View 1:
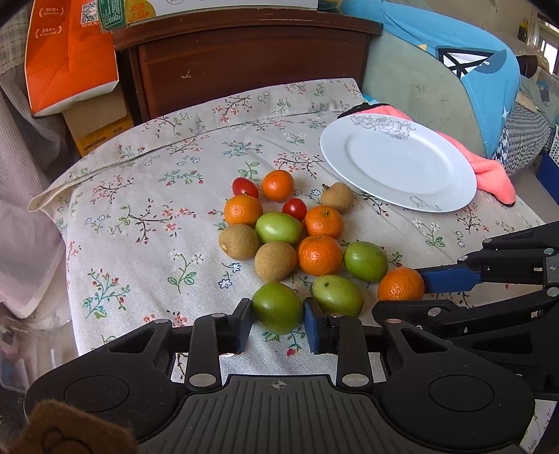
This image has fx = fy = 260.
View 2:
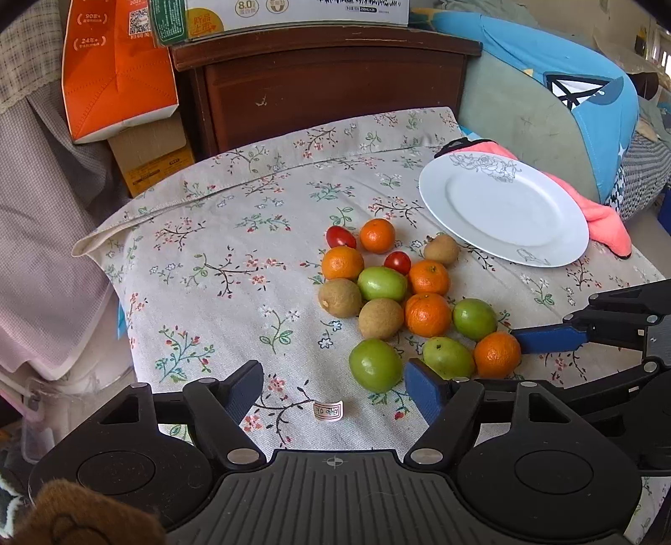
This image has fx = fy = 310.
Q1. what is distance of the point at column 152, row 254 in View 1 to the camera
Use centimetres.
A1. about 19.6 centimetres

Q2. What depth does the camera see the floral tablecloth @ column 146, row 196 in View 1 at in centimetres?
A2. about 23.9 centimetres

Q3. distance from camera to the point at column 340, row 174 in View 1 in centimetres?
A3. about 25.1 centimetres

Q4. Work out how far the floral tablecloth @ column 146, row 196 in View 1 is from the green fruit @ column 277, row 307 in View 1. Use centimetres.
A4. about 18.8 centimetres

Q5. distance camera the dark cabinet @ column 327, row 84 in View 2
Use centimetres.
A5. about 35.2 centimetres

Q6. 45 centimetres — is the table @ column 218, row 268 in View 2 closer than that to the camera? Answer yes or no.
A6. yes

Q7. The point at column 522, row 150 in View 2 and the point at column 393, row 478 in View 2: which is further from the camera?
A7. the point at column 522, row 150 in View 2

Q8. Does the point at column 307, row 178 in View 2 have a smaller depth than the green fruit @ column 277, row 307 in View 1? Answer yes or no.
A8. no

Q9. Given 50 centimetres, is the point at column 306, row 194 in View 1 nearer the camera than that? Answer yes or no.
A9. yes

